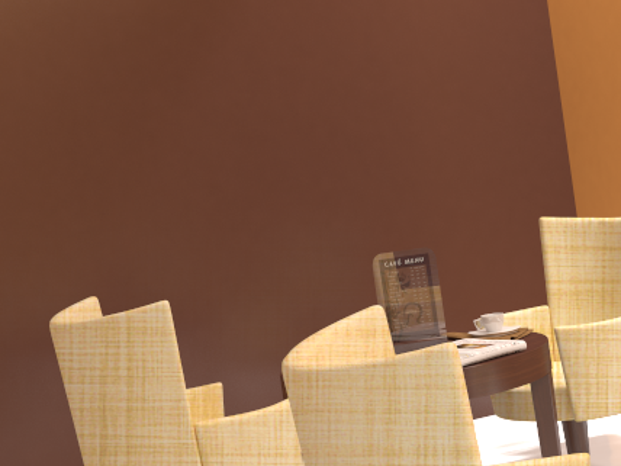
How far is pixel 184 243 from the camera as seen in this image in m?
5.37

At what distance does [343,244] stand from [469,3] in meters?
1.30

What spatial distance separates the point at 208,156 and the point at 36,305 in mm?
948

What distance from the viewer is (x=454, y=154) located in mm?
5901

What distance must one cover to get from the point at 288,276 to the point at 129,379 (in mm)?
2132

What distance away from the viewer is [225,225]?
215 inches

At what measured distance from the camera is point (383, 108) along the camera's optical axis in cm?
577

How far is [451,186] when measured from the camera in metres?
5.89

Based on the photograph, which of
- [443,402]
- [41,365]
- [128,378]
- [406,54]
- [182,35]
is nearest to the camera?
[443,402]

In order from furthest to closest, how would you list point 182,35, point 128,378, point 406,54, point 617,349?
point 406,54
point 182,35
point 617,349
point 128,378

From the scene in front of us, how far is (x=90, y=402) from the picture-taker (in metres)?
3.58

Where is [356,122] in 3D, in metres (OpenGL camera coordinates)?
(0.20, 0.49, -5.72)

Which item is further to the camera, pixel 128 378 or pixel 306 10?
pixel 306 10

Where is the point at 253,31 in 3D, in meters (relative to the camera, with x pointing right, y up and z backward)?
(-0.25, 0.87, -5.53)

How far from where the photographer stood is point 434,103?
5869mm

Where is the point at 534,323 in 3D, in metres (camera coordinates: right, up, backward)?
(0.87, -0.35, -4.97)

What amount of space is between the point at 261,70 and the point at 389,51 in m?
0.63

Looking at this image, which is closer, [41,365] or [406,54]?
[41,365]

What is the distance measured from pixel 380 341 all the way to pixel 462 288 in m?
3.49

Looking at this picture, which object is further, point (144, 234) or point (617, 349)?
point (144, 234)

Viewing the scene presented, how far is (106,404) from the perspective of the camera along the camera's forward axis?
139 inches

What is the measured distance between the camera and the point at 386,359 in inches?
72.9

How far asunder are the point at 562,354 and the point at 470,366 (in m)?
0.69
